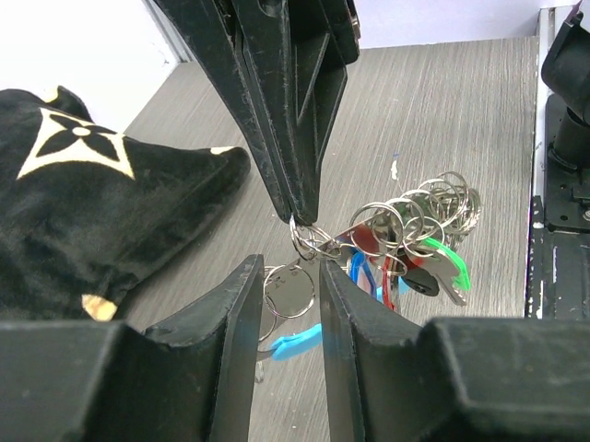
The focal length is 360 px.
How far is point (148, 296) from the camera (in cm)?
46.2
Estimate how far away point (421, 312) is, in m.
0.350
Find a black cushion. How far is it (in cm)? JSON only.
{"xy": [101, 204], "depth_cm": 38.2}
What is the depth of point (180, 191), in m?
0.435
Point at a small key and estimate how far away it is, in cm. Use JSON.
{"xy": [437, 264], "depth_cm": 15.8}
